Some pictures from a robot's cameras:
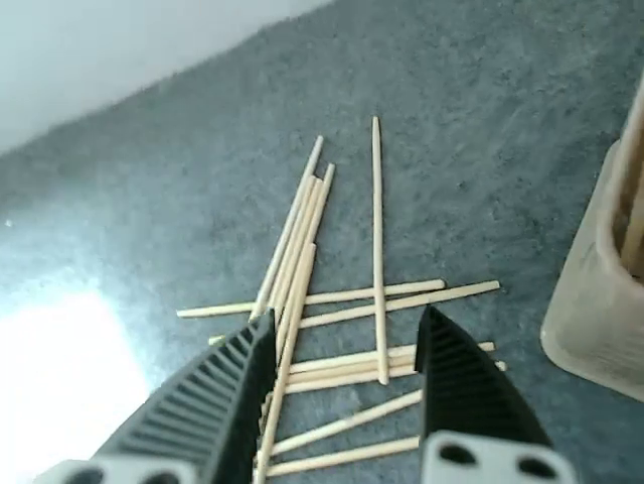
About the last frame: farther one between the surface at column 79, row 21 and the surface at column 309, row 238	The surface at column 79, row 21.
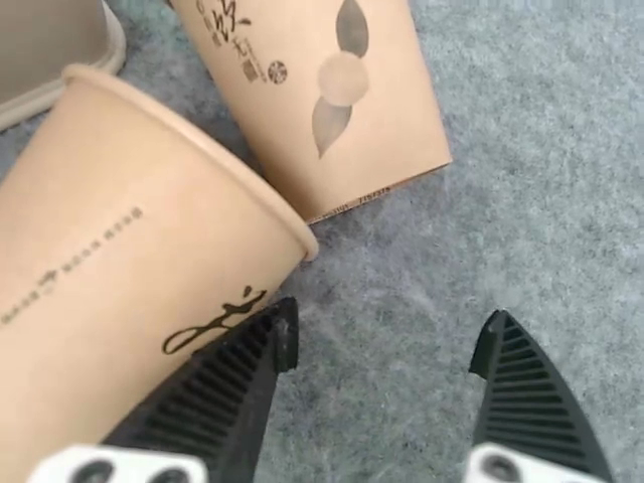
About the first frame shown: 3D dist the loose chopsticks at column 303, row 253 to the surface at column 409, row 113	5.0 in.
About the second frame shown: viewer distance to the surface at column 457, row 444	6.2 in.
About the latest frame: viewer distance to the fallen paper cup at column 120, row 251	3.4 in.
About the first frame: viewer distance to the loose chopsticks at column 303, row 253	12.1 in.
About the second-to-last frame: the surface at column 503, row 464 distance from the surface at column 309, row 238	9.7 in.
